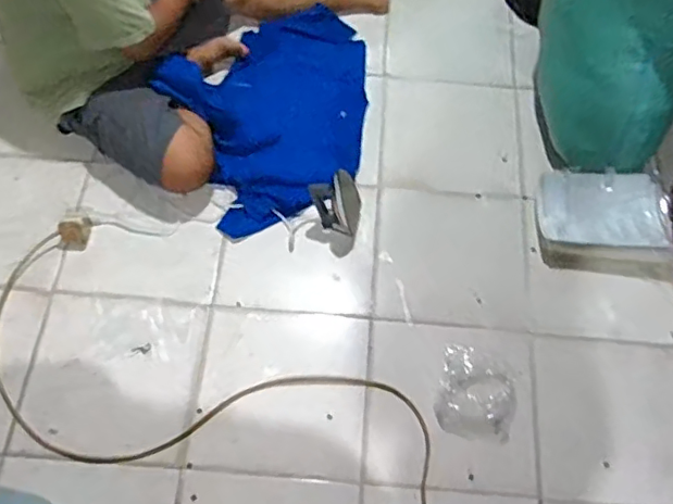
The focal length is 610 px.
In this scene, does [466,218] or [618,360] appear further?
[466,218]

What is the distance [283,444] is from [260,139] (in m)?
0.823

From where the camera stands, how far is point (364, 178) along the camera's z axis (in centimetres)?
178.1

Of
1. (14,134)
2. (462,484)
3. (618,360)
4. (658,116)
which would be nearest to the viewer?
(462,484)

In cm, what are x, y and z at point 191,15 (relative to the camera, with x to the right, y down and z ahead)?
(-42.4, -68.9, 185.3)

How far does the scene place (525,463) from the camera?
136.9cm

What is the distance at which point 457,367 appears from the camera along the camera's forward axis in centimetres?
143.2

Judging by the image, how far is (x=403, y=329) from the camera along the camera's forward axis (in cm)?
150.6

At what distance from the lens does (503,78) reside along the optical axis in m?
2.044

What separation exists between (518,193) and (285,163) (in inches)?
25.80

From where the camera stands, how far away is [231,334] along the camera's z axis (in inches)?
58.79

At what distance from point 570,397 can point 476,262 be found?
1.375 feet

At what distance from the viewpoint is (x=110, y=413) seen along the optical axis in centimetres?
140.2

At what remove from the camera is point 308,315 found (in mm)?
1536

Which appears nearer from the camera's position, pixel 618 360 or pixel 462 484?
pixel 462 484

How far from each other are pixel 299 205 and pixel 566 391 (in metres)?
0.831

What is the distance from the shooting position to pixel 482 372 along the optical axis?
143.8 centimetres

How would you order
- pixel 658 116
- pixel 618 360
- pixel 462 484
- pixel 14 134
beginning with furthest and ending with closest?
pixel 14 134, pixel 658 116, pixel 618 360, pixel 462 484

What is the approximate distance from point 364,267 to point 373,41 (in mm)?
845

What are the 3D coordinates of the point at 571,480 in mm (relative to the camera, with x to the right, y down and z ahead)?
(541, 528, 1365)

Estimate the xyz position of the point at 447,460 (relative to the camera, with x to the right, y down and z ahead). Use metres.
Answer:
(0.254, 0.478, 1.364)

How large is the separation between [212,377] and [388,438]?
44.3 centimetres

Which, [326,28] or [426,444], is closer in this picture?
[426,444]
